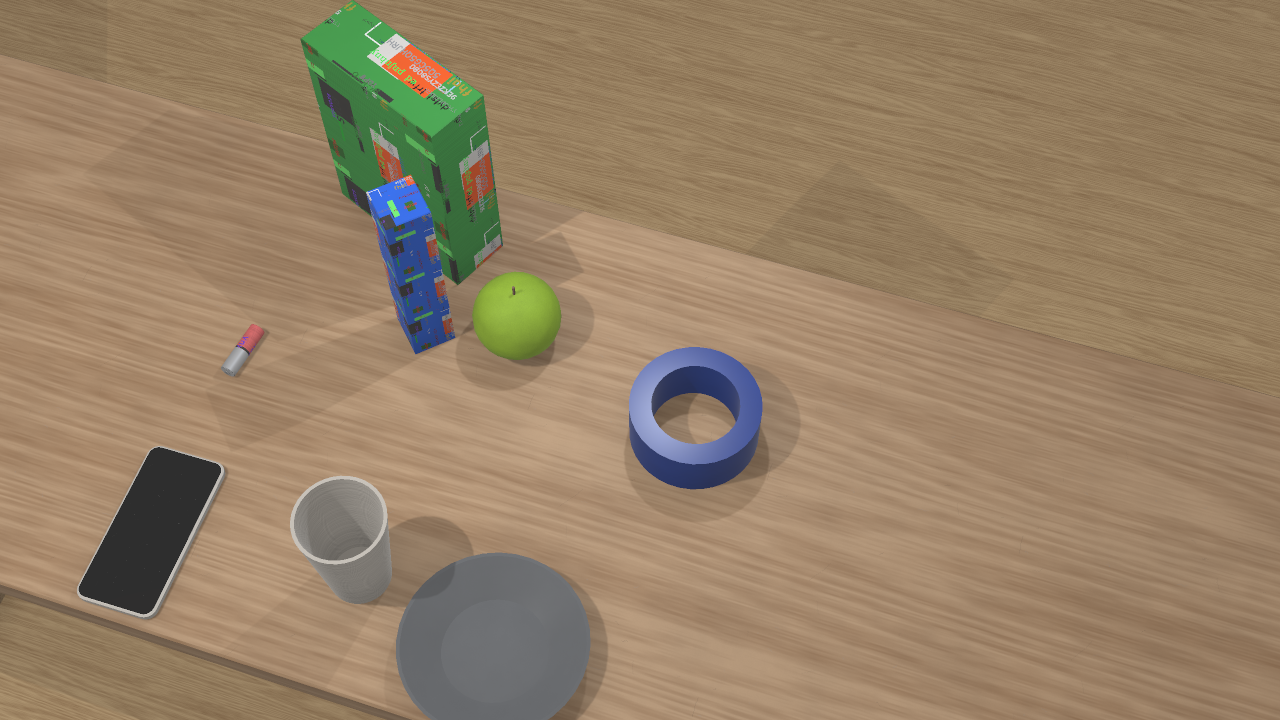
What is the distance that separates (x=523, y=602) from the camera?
50.46 inches

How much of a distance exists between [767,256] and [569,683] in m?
1.418

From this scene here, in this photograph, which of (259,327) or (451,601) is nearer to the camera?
(451,601)

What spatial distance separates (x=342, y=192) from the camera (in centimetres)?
149.4

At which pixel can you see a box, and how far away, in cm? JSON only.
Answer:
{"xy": [406, 130], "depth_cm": 128.2}

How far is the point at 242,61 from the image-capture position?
2769 millimetres

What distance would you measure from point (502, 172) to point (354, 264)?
47.67 inches

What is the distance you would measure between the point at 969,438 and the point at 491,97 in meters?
1.561

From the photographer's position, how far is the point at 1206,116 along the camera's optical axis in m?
2.709

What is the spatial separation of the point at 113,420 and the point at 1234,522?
97.4 cm

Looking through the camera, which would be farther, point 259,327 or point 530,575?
point 259,327

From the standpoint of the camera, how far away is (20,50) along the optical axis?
9.124 feet

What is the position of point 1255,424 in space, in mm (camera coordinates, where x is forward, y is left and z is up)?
(1372, -542, -57)

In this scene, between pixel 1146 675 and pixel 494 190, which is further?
pixel 494 190

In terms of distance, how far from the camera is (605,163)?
2.655 meters

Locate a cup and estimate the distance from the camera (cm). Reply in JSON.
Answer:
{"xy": [344, 533], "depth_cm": 128.6}

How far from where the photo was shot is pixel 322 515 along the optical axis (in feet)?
4.099

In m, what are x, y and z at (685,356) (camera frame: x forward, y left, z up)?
(1.351, -0.039, 0.003)

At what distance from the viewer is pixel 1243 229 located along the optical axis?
258.8 centimetres
